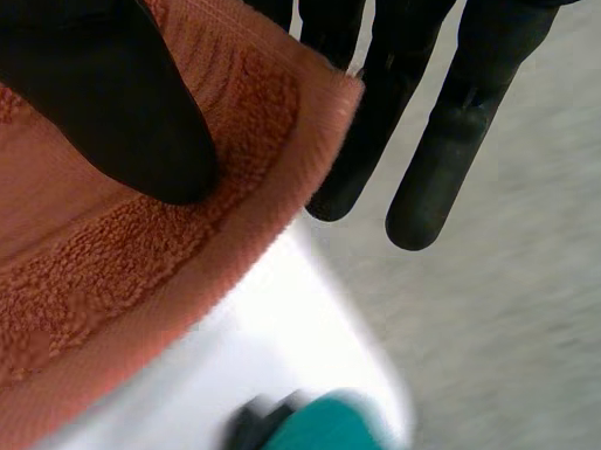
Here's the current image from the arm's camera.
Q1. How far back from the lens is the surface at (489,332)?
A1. 54.4 cm

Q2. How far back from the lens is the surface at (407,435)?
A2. 58.3 cm

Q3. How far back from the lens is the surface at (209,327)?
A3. 36.9 cm

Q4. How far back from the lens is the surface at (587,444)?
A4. 52.0 cm

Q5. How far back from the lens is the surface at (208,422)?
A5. 32.0 cm

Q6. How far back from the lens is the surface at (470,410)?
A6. 57.3 cm

